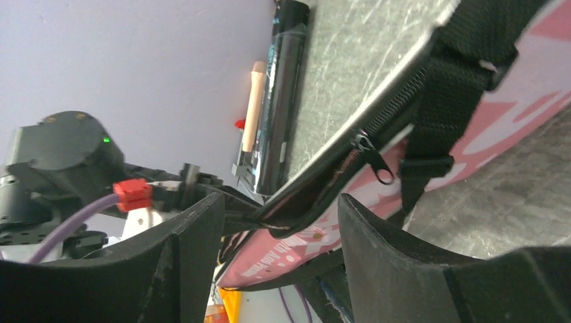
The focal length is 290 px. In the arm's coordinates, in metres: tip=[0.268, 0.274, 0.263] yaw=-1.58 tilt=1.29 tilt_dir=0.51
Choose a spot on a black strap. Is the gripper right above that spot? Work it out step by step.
Black strap: pixel (477, 38)
Spot straight below the gripper: (385, 196)
Offset right in the picture ~ 0.088 m
Offset up in the picture ~ 0.051 m
Picture right, in the arm's axes = (cos(yaw), sin(yaw)) = (cos(-1.58), sin(-1.58)) = (-0.009, -1.000)
Picture up, in the arm's axes = (-sin(yaw), cos(yaw)) = (1.000, -0.009)
Move = offset right * picture right + offset up * picture up = 0.088 * (-0.009, -1.000) + 0.051 * (1.000, -0.009) = (0.050, -0.088) m
Target = tip + move = (0.268, 0.274) + (0.050, -0.088) = (0.318, 0.186) m
Distance to move = sqrt(0.050**2 + (-0.088)**2) = 0.101 m
Lined up (within 0.02 m)? 0.101 >= 0.02, so no
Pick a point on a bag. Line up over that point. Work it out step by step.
Bag: pixel (454, 67)
Spot straight below the gripper: (385, 196)
Offset right in the picture ~ 0.079 m
Offset up in the picture ~ 0.044 m
Picture right, in the arm's axes = (cos(yaw), sin(yaw)) = (cos(-1.58), sin(-1.58)) = (-0.009, -1.000)
Picture up, in the arm's axes = (-sin(yaw), cos(yaw)) = (1.000, -0.009)
Move = offset right * picture right + offset up * picture up = 0.079 * (-0.009, -1.000) + 0.044 * (1.000, -0.009) = (0.043, -0.079) m
Target = tip + move = (0.268, 0.274) + (0.043, -0.079) = (0.311, 0.195) m
Distance to move = sqrt(0.043**2 + (-0.079)**2) = 0.090 m
Lined up before the move (within 0.02 m)? 0.090 >= 0.02, so no
